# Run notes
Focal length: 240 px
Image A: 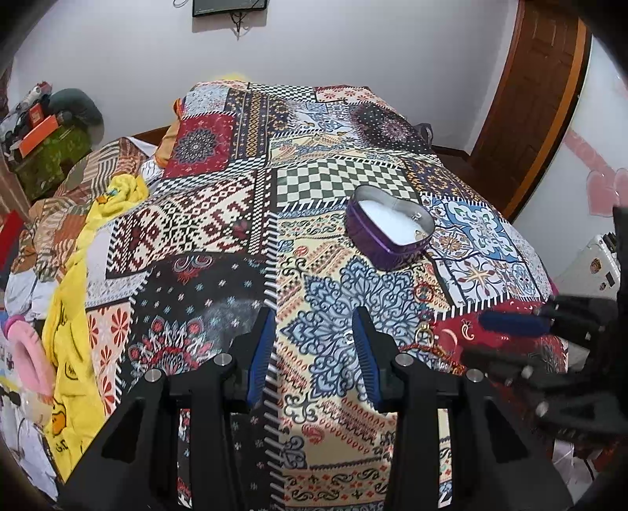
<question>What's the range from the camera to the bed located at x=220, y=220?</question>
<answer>26.1 cm</answer>
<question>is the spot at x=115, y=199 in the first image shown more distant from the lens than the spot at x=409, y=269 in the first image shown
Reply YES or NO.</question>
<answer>YES</answer>
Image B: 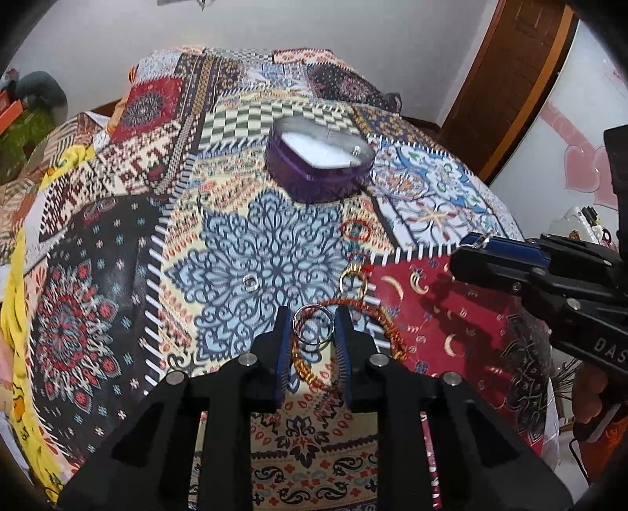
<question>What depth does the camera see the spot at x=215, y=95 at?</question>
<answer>43.8 cm</answer>
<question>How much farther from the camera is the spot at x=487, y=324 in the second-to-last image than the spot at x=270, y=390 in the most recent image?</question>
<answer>7.6 cm</answer>
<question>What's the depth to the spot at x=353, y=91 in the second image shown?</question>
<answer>59.2 cm</answer>
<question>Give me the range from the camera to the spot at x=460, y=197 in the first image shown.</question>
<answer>35.5 cm</answer>
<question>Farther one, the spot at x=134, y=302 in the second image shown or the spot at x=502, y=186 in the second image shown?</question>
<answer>the spot at x=502, y=186 in the second image shown</answer>
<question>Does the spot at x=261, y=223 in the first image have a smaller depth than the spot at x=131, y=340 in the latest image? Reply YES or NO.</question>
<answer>NO</answer>
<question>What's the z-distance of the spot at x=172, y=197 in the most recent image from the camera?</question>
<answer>17.1 cm</answer>
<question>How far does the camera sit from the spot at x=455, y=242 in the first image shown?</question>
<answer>27.6 cm</answer>
